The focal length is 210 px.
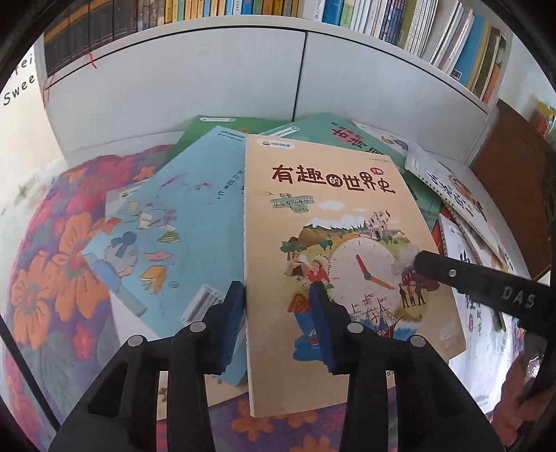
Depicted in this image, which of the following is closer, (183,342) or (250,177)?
(183,342)

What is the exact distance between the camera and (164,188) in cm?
18.0

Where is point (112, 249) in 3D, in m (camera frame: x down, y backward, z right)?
(0.015, -0.141, -0.137)

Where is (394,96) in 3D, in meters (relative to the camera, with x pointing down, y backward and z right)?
(-0.245, -0.284, 0.214)

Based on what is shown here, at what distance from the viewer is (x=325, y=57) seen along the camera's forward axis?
0.237 metres

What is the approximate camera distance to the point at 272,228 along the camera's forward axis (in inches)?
5.64

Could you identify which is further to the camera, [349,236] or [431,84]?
[431,84]

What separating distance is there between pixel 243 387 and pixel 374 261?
12.4 centimetres

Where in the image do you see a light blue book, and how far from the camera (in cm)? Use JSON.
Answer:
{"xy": [166, 222], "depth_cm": 16.2}

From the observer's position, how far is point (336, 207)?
0.161 meters

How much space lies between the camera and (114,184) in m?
0.201

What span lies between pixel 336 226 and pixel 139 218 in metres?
0.167

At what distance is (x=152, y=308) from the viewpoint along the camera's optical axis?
0.403 ft

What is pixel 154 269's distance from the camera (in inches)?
5.43

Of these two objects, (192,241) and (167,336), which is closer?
(167,336)

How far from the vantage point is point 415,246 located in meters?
0.153

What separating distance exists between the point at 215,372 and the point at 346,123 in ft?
1.224

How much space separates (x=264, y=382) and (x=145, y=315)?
9.2 centimetres

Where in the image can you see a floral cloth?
(56,264)

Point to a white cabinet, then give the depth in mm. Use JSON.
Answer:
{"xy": [195, 90], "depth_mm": 261}
